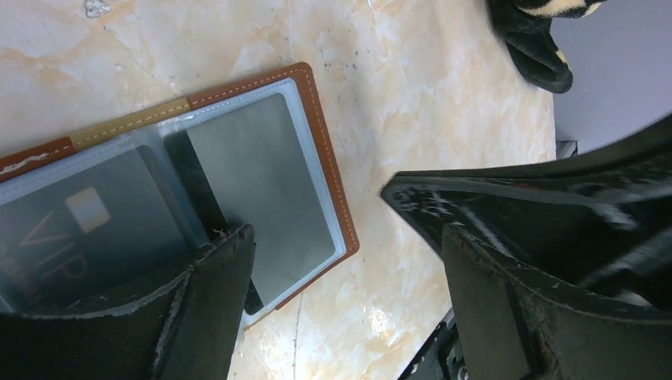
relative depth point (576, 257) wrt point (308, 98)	-4.0 cm
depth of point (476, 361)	10.8 cm
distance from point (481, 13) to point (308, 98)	20.9 cm
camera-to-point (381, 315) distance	24.2 cm
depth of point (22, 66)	10.9 cm
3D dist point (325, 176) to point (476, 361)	10.7 cm
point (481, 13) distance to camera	29.7 cm
